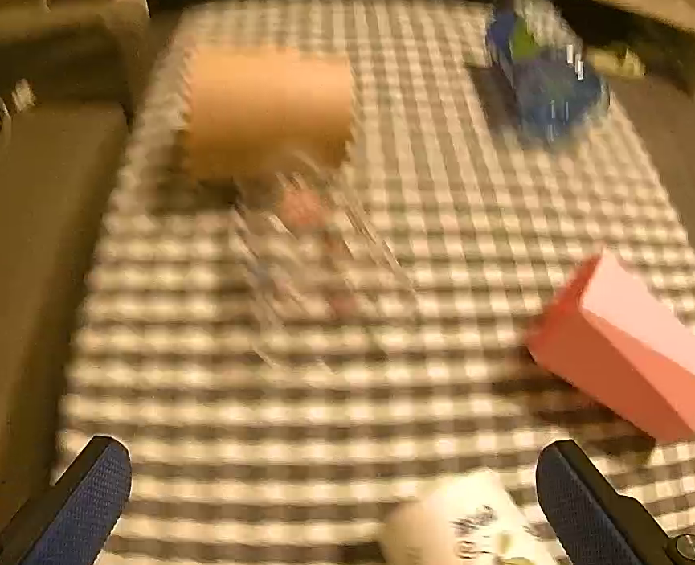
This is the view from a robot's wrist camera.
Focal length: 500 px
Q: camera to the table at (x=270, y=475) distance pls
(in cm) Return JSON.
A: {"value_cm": 21.1}
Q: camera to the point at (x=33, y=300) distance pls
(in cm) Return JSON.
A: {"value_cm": 49.0}
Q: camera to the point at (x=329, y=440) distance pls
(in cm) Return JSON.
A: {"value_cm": 22.2}
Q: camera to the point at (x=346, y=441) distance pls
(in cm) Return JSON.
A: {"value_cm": 22.2}
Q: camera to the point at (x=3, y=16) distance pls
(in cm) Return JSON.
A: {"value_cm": 57.4}
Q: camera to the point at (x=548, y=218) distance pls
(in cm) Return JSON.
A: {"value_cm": 30.1}
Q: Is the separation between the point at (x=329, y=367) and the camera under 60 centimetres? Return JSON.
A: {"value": true}
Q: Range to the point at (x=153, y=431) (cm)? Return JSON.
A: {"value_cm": 21.7}
